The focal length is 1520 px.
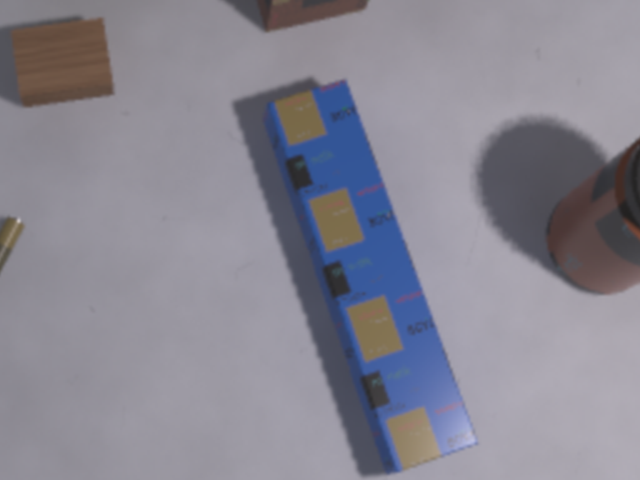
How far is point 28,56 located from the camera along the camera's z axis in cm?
79.8

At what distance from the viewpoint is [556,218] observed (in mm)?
811

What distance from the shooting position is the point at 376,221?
2.584ft

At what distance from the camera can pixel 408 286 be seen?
2.570 ft

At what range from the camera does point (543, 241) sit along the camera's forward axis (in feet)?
2.737
